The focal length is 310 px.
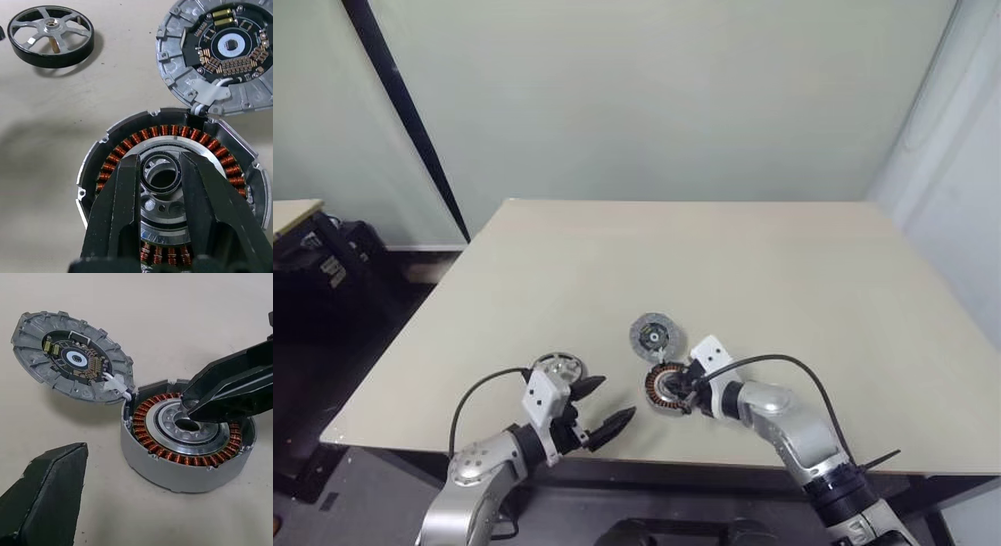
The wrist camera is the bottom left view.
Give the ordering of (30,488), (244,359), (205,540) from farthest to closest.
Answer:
(244,359) → (205,540) → (30,488)

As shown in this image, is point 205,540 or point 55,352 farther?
point 55,352

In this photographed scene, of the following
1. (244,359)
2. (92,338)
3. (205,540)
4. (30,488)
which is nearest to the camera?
(30,488)

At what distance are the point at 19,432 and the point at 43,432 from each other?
0.01 m

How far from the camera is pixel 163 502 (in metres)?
0.18

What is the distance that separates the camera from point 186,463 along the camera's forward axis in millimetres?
174

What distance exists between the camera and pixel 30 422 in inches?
8.59

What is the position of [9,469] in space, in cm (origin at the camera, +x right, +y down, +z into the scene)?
(-7.6, 3.6, 18.5)

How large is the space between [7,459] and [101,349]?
102mm

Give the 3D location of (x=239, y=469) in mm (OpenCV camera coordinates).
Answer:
(66, 39, 189)

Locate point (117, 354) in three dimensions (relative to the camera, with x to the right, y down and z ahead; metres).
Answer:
(-0.015, -0.042, 0.240)

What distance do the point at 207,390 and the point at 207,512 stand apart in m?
0.08

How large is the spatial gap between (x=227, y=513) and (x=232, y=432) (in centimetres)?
5.3

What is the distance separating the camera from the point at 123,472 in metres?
0.19

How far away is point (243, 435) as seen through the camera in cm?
20.2

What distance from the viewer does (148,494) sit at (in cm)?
18.1

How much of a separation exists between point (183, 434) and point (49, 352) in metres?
0.10

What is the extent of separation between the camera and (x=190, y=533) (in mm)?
163

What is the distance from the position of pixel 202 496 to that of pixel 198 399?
6.1 cm

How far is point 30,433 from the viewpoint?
209mm

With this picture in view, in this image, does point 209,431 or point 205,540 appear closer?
point 205,540

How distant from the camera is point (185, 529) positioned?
0.17 metres

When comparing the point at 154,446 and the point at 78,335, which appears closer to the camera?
the point at 154,446
